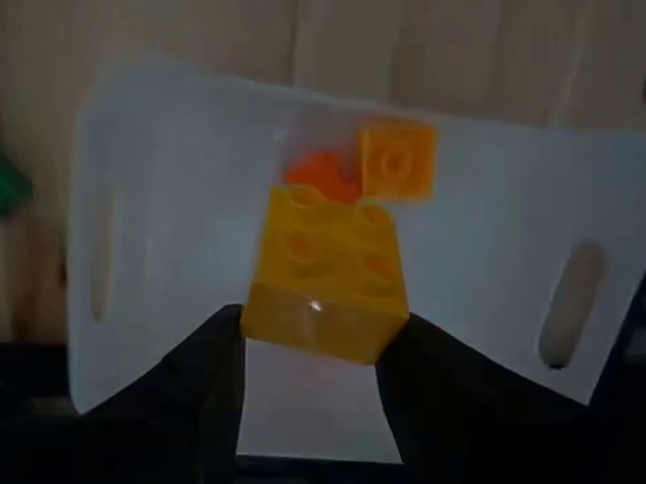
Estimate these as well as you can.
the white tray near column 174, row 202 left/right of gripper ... left
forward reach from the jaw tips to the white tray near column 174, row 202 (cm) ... 11.8
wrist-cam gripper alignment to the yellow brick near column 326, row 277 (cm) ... right 0.1; up 2.0
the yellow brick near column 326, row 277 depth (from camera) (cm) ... 8.6
